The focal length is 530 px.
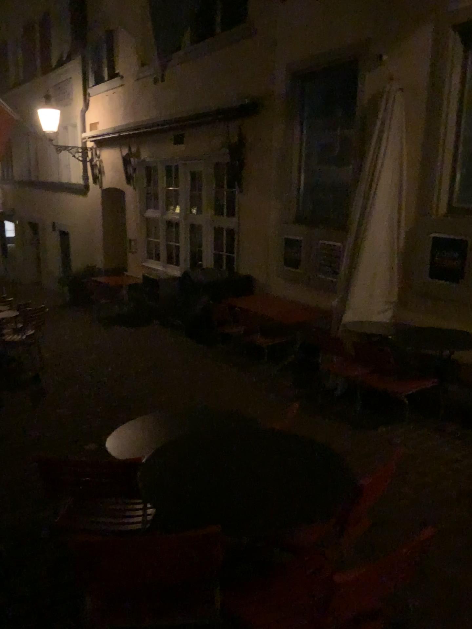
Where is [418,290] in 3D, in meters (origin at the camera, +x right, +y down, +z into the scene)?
(1.70, -0.16, 4.89)

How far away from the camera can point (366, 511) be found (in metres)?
1.96

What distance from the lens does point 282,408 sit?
184 inches

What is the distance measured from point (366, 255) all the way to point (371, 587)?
3.81 metres

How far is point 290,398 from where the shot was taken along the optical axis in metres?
4.91

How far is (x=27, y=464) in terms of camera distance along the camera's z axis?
11.8 feet

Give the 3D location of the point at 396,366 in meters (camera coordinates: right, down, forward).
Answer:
(1.42, 0.52, 4.63)

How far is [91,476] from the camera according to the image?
82.4 inches

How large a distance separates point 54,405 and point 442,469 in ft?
11.1

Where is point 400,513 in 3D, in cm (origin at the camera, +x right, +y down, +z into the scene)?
(95, 119, 302)

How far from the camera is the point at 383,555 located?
259 cm

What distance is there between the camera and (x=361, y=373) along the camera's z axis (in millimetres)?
4207

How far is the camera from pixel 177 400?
16.4 feet

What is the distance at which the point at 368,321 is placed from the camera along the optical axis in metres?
5.00
